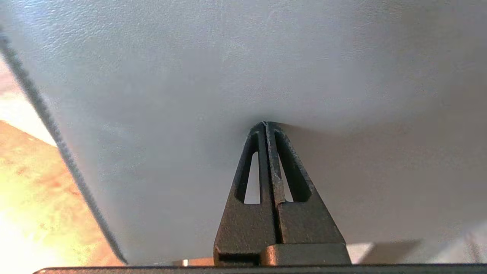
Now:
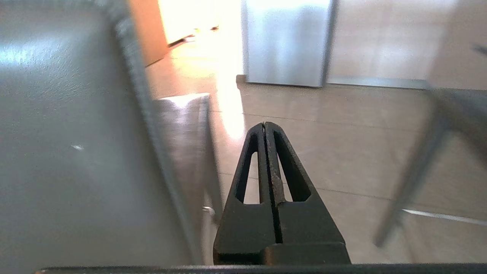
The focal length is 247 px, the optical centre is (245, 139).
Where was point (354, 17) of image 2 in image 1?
out of view
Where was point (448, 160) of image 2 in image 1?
out of view
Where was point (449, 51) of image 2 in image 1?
out of view
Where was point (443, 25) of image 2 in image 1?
out of view
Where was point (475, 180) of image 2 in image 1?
out of view
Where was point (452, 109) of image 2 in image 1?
out of view
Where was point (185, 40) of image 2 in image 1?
out of view
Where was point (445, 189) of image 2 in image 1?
out of view
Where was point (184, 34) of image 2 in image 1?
out of view
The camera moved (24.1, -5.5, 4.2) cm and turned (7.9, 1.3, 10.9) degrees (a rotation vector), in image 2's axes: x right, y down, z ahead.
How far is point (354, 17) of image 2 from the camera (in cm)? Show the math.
In image 1: out of view, so can't triangulate
Depth by eye ≈ 171.6 cm
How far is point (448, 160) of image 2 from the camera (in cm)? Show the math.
In image 1: out of view, so can't triangulate
Depth by eye ≈ 122.9 cm
